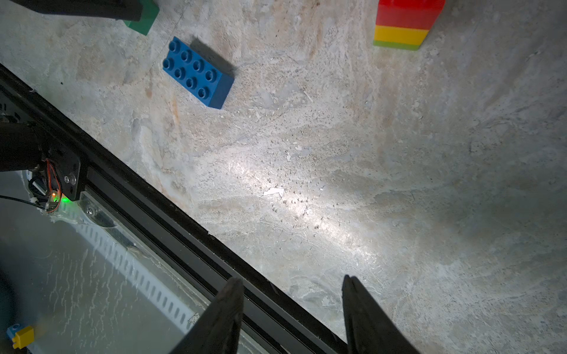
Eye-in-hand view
Straight-line distance, the spot at column 389, row 296 to the spot at column 171, row 275, in m? No need to be exact. Leave out the unit.
0.25
How far into the scene is the spot at column 124, row 107, counting from the camera, in m? No need to be exact. Leave out the unit.
0.23
Q: distance between the spot at column 465, row 177 and the spot at column 421, row 289, in m? No need to be exact. Leave out the unit.
0.09
